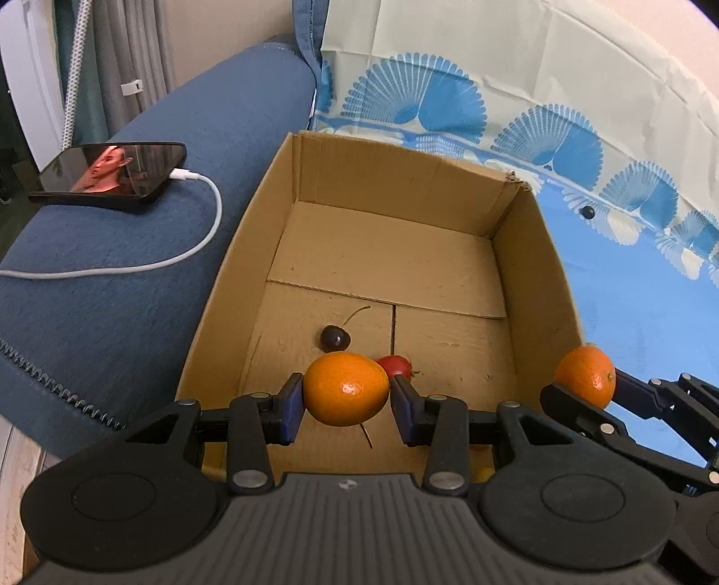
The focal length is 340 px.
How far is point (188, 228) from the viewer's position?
223mm

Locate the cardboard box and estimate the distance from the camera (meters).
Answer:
[252,252], 0.277 meters

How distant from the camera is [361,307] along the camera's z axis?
339 millimetres

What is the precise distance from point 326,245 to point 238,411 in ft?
0.99

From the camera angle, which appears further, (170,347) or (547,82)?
(547,82)

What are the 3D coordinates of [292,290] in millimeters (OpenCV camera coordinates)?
(-60, -11, 338)

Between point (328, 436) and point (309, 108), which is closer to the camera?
point (328, 436)

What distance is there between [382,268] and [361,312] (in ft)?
0.20

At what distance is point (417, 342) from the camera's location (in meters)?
0.32

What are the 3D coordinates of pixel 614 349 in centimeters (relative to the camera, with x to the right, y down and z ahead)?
(38.0, 7.1, 36.9)

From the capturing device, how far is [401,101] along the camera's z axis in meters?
0.53

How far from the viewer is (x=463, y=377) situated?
305 millimetres

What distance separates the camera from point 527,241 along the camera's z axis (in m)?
0.33

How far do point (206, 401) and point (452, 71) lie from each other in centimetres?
62.0

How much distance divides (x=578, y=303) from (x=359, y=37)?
569 mm

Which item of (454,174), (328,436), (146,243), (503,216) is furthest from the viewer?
(503,216)

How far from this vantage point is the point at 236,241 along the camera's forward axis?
0.769 ft

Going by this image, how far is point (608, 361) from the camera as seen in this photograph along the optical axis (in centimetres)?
13.8
